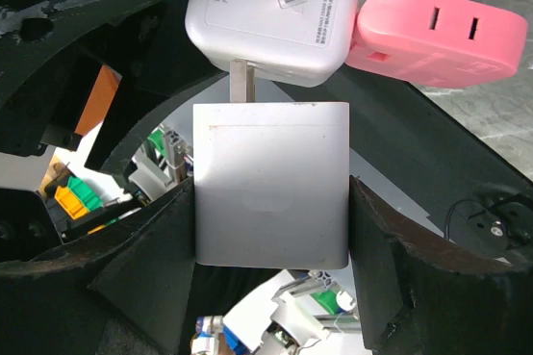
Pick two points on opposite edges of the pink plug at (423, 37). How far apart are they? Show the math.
Actual size ~ 5.3 cm
Edges: (356, 20), (518, 61)
Size in the image = sqrt((518 - 356)**2 + (61 - 20)**2) = 167 px
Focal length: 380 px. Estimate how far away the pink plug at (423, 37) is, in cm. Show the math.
Depth = focal length * actual size / size in the image = 380 * 5.3 / 167 = 12.1 cm
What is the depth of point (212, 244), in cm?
12.7
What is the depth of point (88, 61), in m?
0.180
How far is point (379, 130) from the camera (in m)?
0.353
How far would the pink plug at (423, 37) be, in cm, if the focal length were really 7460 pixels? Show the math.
Depth = focal length * actual size / size in the image = 7460 * 5.3 / 167 = 236.8 cm
